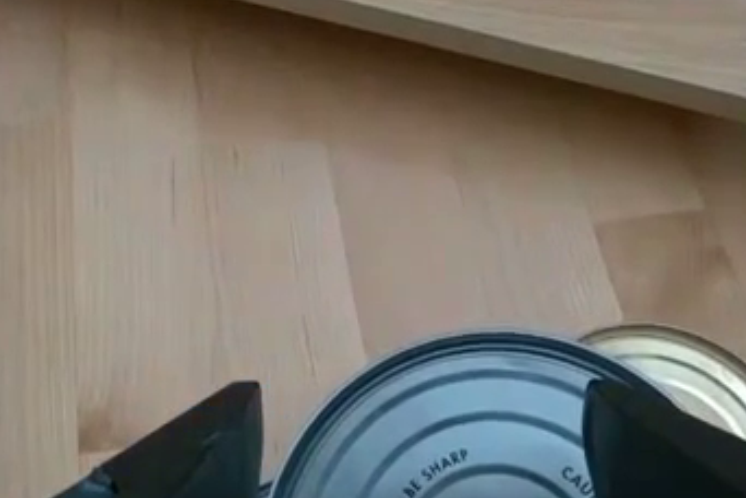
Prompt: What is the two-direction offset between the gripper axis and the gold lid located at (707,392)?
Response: right: 0.09 metres and down: 0.04 metres

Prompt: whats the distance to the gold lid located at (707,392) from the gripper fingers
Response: 0.13 metres

